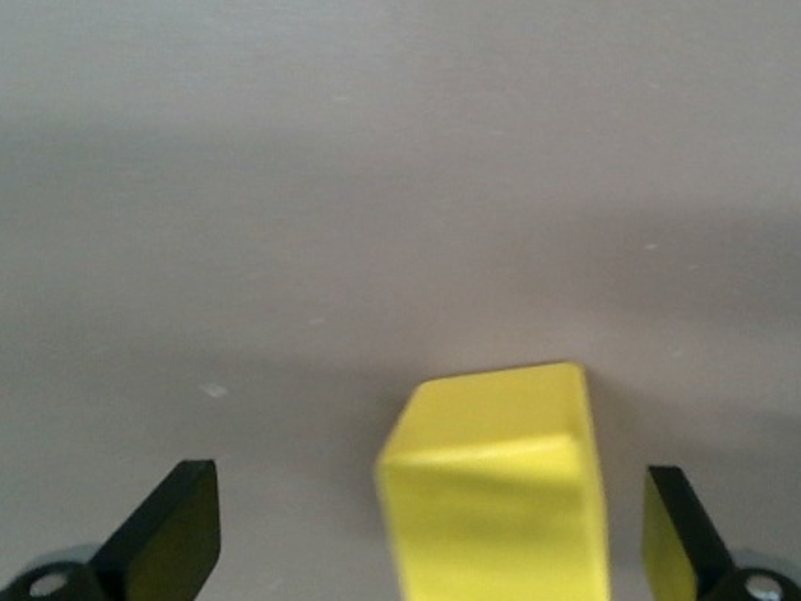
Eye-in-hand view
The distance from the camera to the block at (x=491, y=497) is seventeen centimetres.
